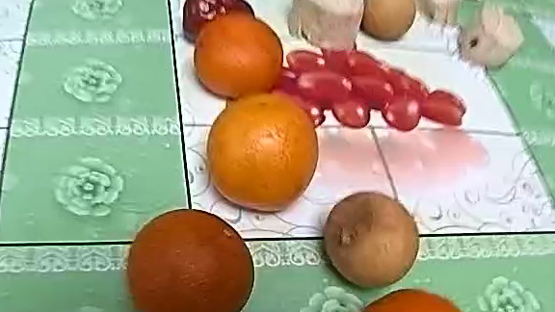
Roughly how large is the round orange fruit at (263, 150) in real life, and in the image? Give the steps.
Real size ≈ 3.3 cm
Edges: (263, 93), (263, 211)
Size in the image = 211 - 93 = 118 px
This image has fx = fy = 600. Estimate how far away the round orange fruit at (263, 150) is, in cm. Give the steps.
Depth = focal length * real size / size in the image = 600 * 3.3 / 118 = 16.8 cm
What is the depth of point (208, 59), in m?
0.19
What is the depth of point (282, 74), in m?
0.22
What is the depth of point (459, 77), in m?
0.23
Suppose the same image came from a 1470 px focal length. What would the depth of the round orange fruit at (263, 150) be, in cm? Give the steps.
Depth = focal length * real size / size in the image = 1470 * 3.3 / 118 = 41.1 cm
